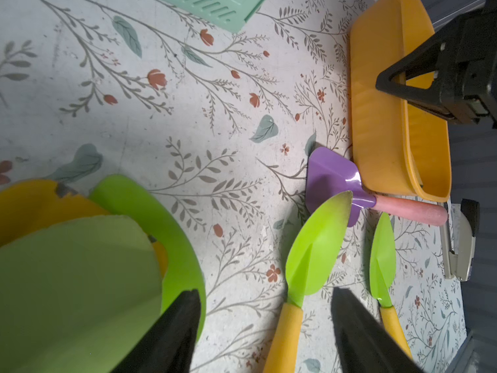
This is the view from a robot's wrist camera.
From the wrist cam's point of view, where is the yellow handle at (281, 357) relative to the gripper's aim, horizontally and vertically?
0.6 inches to the right; 3.6 inches down
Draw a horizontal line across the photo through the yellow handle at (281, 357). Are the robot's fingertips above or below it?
above
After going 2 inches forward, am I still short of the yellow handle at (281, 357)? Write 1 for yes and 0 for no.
0
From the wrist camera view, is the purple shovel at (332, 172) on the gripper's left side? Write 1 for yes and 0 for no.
0
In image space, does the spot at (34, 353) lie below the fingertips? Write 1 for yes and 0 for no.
1
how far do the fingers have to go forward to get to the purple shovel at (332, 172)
approx. 5.9 inches
